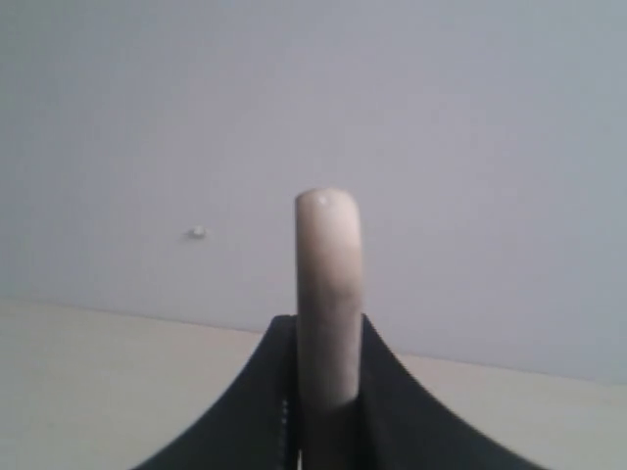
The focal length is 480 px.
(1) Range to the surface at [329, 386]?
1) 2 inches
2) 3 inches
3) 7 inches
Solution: 2)
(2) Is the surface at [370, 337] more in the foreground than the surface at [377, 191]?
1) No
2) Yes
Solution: 2)
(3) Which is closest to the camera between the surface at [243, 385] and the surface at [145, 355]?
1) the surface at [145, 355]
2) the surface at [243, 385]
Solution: 2)
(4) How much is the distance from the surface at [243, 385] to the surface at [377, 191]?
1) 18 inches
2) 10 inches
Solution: 1)
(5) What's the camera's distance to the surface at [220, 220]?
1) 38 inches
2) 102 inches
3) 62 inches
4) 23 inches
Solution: 4)
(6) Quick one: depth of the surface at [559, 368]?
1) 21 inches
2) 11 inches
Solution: 1)
